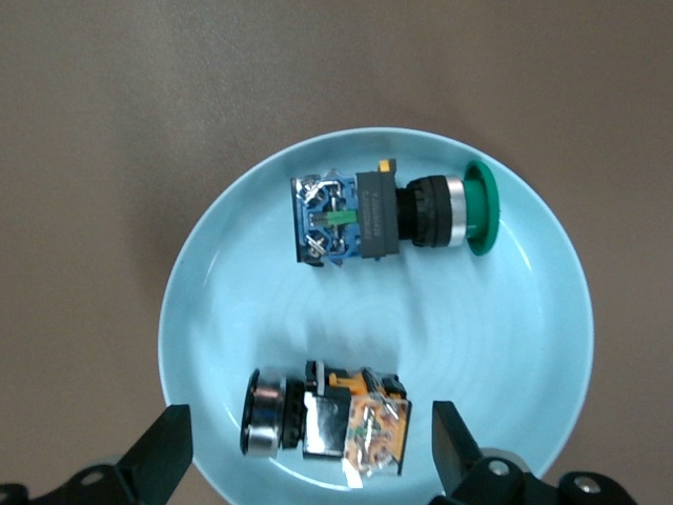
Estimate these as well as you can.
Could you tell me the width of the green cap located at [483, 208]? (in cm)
1.2 centimeters.

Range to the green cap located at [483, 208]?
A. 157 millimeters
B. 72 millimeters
A

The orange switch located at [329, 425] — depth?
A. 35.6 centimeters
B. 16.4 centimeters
B

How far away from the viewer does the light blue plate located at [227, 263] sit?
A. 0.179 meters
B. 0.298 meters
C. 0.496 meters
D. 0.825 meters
A

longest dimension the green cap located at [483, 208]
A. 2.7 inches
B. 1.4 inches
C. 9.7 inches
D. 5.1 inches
B

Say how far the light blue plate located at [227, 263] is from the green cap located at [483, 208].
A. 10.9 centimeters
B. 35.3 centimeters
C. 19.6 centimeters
A

